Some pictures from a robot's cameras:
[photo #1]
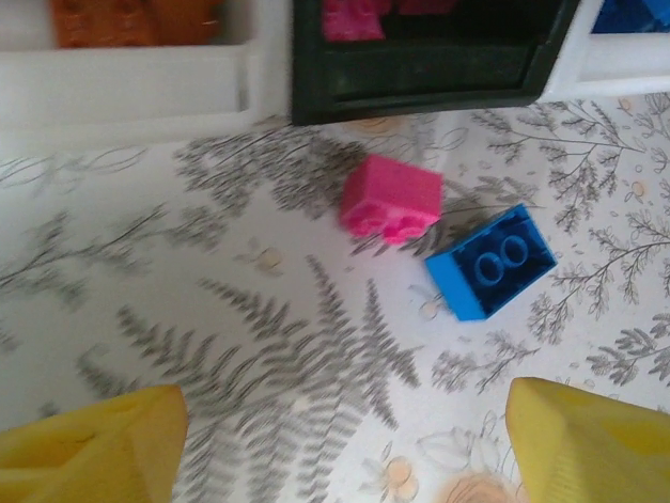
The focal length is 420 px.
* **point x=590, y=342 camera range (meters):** 0.208
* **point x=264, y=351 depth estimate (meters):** 0.160
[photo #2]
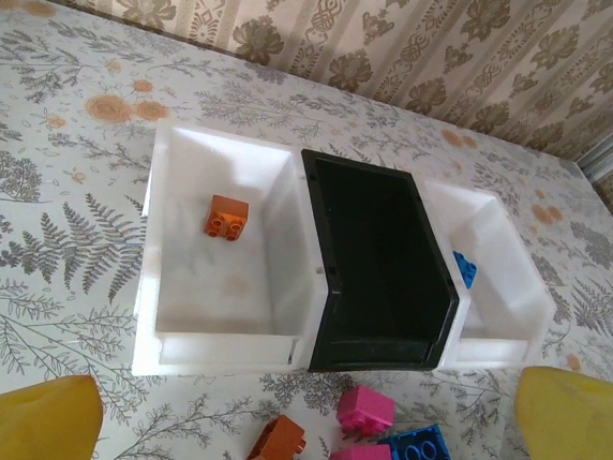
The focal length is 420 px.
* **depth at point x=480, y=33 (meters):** 0.596
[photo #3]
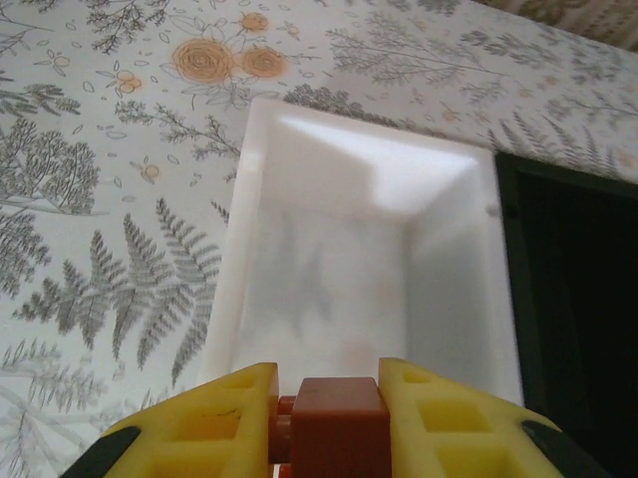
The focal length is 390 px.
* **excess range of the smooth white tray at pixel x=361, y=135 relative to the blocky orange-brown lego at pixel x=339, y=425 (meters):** 0.108
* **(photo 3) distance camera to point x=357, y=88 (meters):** 0.292
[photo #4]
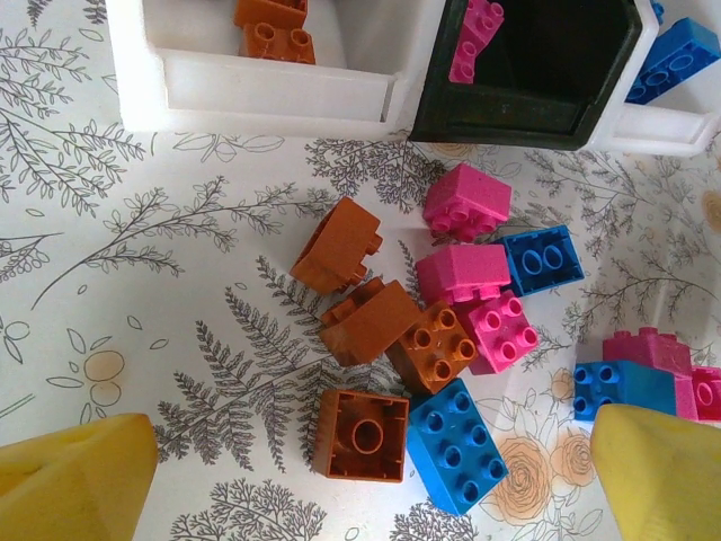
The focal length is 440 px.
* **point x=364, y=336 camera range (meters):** 0.170
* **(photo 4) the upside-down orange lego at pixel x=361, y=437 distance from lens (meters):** 0.173
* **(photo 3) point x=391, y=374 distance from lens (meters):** 0.081
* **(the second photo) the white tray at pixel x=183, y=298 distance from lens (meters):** 0.322
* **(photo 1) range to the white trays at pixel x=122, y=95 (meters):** 0.123
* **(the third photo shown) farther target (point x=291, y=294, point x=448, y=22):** point x=448, y=22
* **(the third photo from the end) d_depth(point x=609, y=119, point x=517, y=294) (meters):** 0.352
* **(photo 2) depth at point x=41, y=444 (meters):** 0.074
